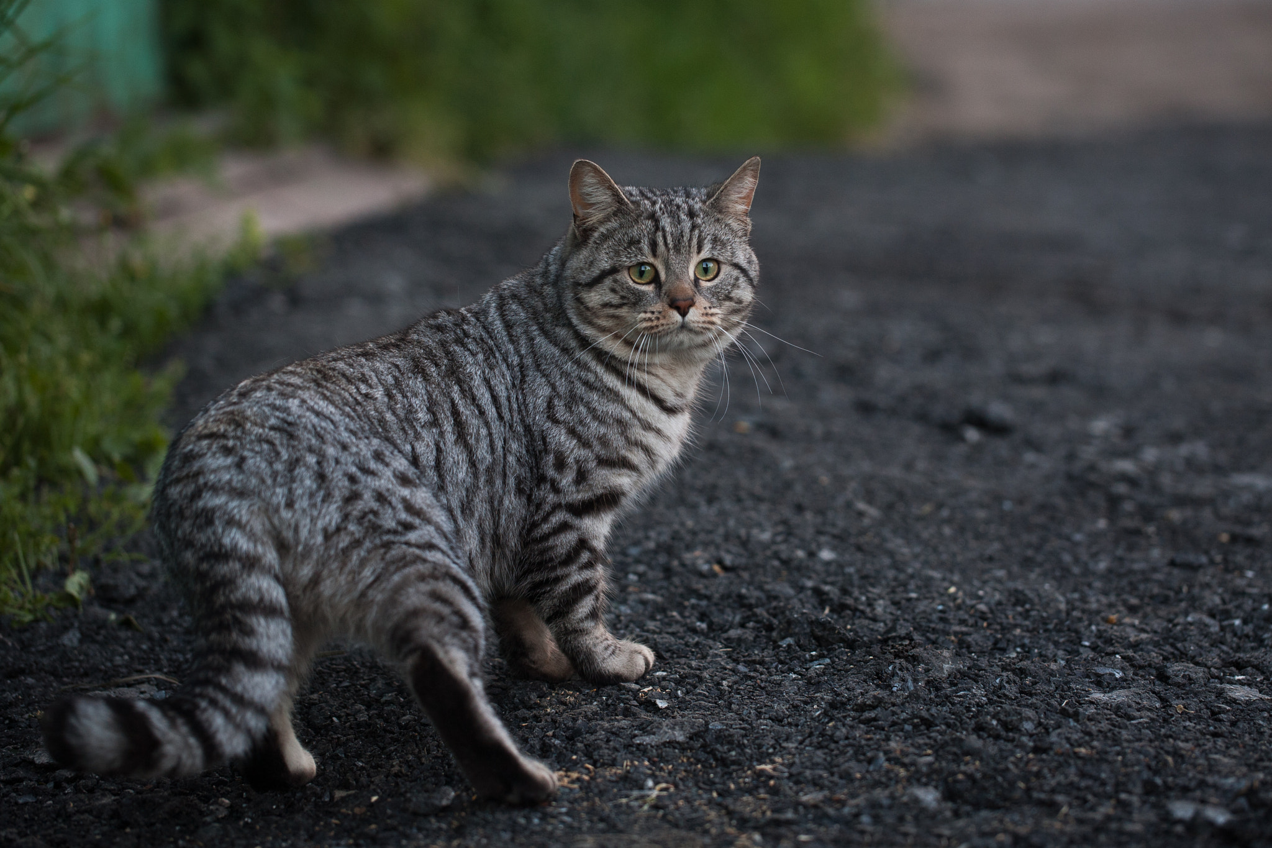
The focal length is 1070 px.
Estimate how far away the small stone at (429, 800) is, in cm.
250.0
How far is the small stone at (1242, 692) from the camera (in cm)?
285.0
